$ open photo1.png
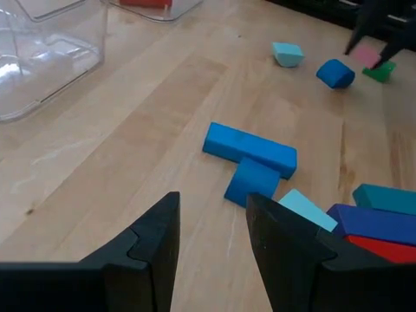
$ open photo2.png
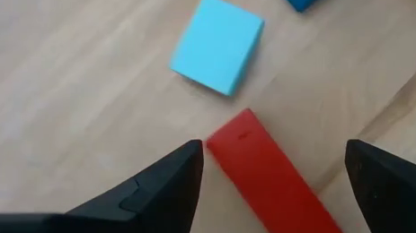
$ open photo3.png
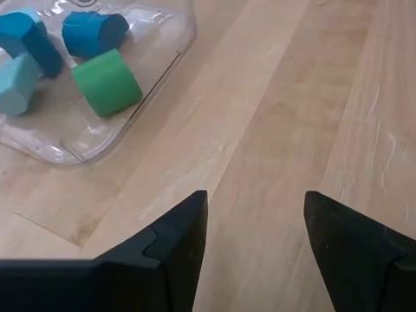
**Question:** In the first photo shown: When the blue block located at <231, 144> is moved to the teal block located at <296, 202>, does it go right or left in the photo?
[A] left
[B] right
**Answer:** B

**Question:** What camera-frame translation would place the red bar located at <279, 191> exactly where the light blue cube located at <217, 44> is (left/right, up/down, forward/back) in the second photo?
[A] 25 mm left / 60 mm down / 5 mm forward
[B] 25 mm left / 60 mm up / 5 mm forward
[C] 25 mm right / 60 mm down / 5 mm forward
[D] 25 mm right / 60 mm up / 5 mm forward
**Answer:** B

